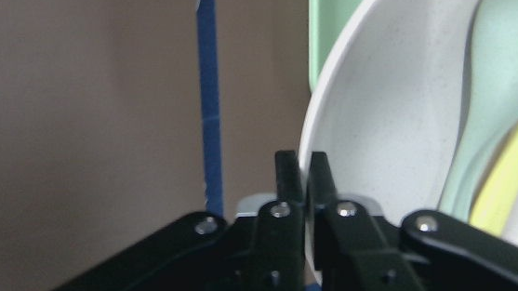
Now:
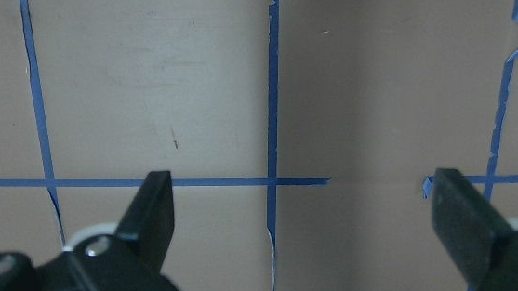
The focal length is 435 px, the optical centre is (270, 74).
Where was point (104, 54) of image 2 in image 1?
out of view
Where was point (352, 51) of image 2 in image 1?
out of view
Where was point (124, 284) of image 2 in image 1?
on the gripper
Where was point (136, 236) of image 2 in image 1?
on the gripper
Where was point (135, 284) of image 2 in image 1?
on the gripper
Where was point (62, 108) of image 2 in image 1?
out of view
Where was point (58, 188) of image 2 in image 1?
out of view
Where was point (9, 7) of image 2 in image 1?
out of view
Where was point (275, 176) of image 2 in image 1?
out of view
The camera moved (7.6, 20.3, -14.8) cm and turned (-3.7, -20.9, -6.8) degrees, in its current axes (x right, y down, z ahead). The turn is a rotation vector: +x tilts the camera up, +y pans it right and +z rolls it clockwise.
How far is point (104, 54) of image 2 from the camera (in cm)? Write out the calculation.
Same point in image 1: out of view, so can't triangulate
Depth by eye: about 43.0 cm
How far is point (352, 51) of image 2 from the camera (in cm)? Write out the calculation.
Same point in image 1: out of view, so can't triangulate
Depth by eye: about 43.3 cm
